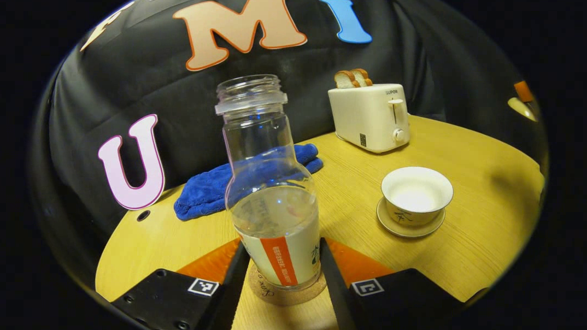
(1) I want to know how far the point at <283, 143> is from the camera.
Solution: 0.092 m
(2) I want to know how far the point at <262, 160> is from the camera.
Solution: 0.090 m
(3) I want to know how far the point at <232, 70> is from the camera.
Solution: 0.389 m
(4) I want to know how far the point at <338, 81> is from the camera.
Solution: 0.394 m
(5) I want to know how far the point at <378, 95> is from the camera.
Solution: 0.290 m
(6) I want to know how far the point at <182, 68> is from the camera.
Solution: 0.337 m
